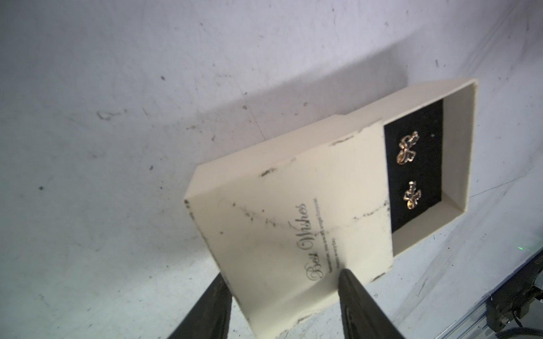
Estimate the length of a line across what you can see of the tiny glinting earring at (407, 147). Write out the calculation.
Actual span ≈ 1.4 cm
Opposite edges: (404, 163), (410, 135)
Span in the image = √((410 − 404)² + (163 − 135)²) = 29 px
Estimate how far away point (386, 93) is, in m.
0.108
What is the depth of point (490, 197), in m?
0.176
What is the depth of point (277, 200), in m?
0.068
